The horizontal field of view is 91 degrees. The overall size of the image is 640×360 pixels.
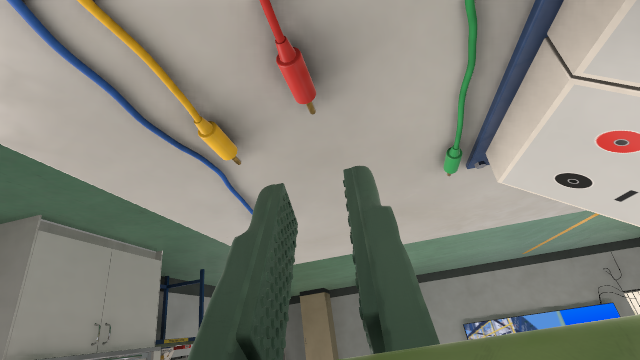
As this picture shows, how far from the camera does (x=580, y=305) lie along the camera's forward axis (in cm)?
671.3

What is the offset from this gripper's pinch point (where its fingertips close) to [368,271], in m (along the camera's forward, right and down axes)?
(-0.070, 0.012, 0.021)

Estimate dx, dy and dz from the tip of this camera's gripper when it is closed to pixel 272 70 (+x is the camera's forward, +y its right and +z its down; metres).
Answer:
(0.024, -0.025, -0.060)

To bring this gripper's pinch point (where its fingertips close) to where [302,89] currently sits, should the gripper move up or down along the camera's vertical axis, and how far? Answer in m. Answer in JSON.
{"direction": "up", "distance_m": 0.049}

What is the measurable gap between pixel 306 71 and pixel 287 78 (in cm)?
1.0

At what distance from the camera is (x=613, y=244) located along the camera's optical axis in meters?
7.01

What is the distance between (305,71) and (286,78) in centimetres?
1.0

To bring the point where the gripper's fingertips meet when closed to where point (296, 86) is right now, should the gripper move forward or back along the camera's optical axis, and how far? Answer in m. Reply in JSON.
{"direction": "forward", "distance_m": 0.019}

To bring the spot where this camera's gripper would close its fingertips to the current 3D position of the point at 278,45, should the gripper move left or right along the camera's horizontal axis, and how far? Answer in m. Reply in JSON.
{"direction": "left", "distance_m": 0.019}

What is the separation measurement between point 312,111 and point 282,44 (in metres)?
0.05

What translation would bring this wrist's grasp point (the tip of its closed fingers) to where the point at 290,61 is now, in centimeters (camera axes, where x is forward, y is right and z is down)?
(0.6, -1.4, -5.8)

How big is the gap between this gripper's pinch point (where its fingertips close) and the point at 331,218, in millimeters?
266

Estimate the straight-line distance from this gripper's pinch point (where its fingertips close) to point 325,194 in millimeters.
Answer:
188

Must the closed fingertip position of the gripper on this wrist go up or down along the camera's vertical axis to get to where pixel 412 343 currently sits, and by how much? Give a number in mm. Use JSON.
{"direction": "down", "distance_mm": 29}

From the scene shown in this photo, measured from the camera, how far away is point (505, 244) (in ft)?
17.92

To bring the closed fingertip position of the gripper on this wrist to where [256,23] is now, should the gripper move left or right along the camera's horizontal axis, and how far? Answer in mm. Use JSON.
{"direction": "left", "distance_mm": 29}

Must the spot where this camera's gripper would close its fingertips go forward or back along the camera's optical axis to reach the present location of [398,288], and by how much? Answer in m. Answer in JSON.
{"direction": "back", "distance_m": 0.078}

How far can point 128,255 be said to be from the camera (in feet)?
8.84

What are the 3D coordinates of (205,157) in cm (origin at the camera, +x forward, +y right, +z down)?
(23.8, -8.6, -1.7)

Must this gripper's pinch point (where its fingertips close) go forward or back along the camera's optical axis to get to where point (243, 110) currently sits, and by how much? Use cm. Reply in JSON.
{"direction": "forward", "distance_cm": 5.0}
